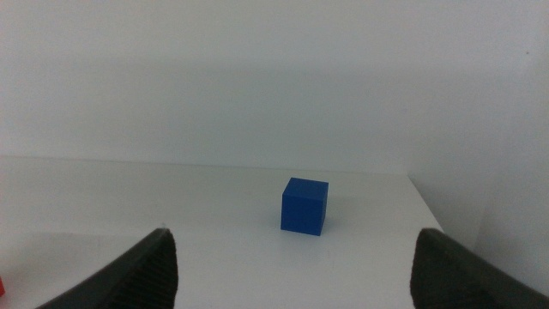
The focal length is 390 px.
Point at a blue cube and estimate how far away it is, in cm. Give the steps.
Location: (305, 192)
Edges: (300, 232), (307, 179)
Apparent size = √((307 − 300)² + (232 − 179)²) = 53 px
Physical size ≈ 6.7 cm
Distance = focal length × physical size ÷ apparent size = 390 × 6.7 ÷ 53 = 49.3 cm
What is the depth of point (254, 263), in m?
0.423
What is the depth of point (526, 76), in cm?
57.6
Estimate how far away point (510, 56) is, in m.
0.573
